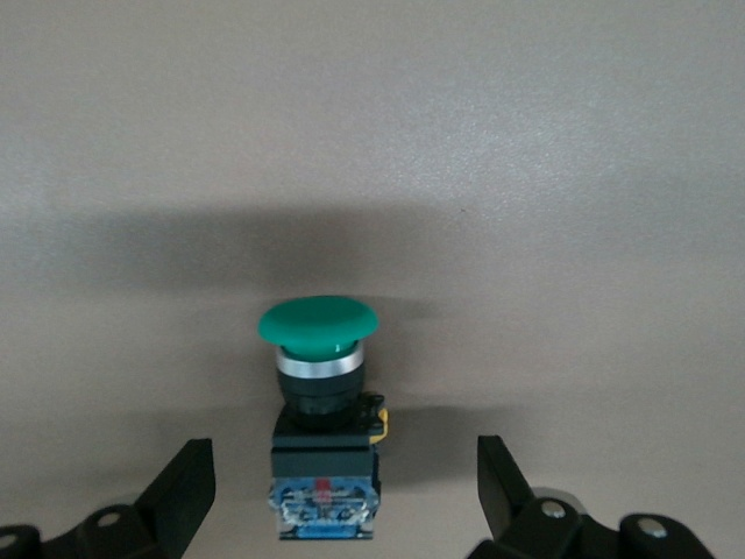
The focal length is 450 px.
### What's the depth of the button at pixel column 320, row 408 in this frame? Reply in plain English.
About 138 millimeters.

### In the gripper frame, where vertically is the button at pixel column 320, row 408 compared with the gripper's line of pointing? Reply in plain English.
Moving 24 millimeters up aligns it.

